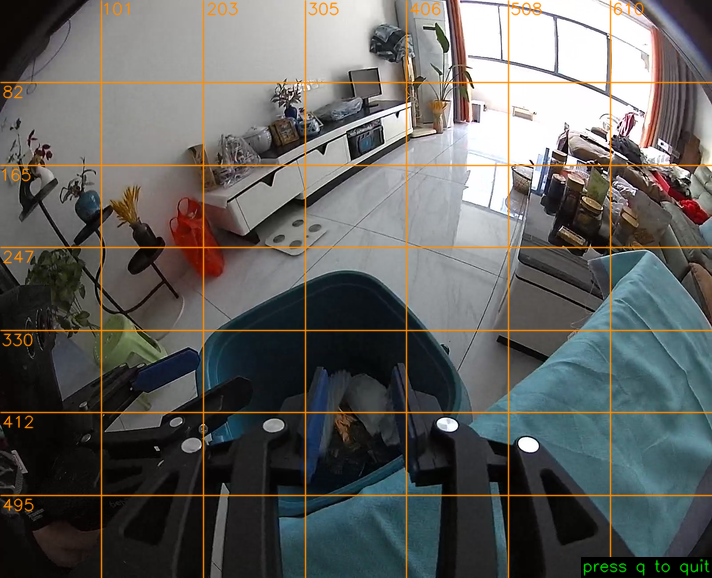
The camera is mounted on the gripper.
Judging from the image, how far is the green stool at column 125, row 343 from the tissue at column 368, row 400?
102.1 cm
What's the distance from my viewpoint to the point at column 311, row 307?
28.5 cm
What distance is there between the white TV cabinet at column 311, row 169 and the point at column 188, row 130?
83.5 cm
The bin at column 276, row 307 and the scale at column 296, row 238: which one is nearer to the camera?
the bin
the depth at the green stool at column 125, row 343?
76.6 cm
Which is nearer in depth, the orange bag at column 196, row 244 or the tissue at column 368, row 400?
the tissue
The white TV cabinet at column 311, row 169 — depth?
156.2 cm
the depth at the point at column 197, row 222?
118.5 cm
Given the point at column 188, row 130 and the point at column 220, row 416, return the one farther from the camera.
the point at column 188, row 130
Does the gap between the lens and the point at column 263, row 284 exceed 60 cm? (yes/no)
yes
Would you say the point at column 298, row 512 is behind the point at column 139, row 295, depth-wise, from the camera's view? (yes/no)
no
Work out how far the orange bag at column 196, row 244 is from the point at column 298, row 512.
137.9 cm
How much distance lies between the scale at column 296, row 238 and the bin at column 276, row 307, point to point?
128.9 cm
